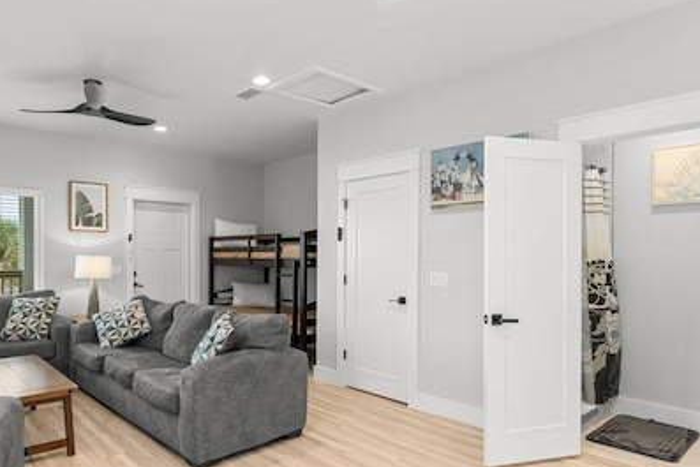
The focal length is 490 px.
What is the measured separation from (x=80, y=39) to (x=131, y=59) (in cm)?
42

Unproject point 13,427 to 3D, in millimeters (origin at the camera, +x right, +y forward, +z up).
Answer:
(-1404, 1807, -809)

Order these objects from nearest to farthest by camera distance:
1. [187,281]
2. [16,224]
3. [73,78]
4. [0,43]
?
[0,43] < [73,78] < [16,224] < [187,281]

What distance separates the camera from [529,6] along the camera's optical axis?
10.3ft

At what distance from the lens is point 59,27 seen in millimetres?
2907

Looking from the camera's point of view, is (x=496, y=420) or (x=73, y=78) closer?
(x=496, y=420)

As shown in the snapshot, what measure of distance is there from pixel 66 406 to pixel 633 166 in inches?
182

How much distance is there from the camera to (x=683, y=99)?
3.17m

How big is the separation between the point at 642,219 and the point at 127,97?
446 cm

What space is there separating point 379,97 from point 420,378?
2451 millimetres

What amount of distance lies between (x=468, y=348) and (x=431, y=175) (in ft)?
4.60

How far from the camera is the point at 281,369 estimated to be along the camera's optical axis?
3246 millimetres

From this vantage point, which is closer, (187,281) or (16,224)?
(16,224)

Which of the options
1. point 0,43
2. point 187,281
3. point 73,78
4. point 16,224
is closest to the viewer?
point 0,43

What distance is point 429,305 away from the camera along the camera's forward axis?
4219 millimetres

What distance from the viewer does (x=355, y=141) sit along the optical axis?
4840mm

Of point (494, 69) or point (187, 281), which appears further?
point (187, 281)

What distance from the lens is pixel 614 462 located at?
3.33 metres

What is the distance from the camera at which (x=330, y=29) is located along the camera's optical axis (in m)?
3.23

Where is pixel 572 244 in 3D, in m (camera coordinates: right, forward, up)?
(1.37, 3.45, -0.08)

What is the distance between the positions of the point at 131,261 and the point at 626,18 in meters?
5.25

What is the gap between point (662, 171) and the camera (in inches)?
172

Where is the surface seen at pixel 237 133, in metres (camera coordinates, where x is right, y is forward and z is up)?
(-1.33, 5.64, 1.15)
